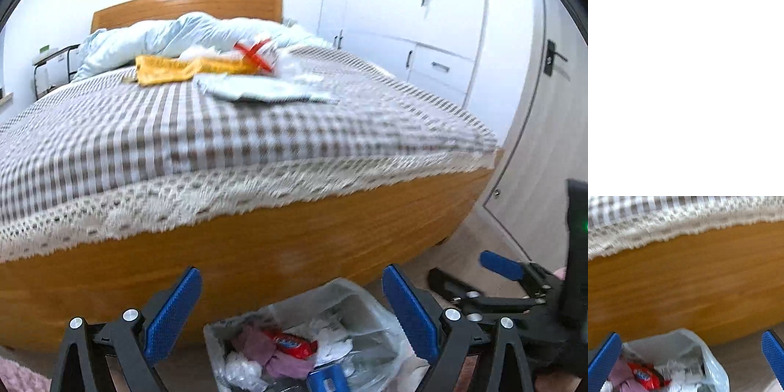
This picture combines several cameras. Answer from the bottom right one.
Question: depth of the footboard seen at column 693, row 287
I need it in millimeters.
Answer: That's 253 millimeters.

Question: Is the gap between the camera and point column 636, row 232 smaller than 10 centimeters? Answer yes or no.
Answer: no

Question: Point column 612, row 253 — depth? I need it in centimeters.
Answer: The depth is 18.0 centimeters.

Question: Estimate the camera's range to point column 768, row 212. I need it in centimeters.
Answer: Depth: 17.5 centimeters.

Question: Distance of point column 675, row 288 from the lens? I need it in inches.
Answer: Approximately 9.8 inches.

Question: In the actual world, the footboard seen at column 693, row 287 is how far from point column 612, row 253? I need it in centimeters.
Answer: Looks like 12.3 centimeters.

